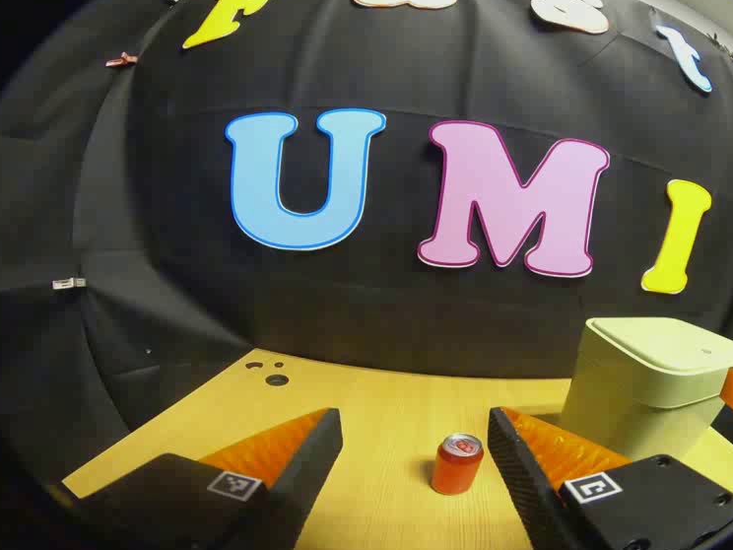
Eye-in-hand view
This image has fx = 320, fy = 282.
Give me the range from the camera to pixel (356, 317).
About 685 millimetres

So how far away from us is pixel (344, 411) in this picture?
About 561 millimetres

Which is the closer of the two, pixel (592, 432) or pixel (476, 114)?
Pixel (592, 432)

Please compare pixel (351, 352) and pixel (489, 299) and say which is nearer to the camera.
Pixel (489, 299)

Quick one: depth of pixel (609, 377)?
About 250 millimetres

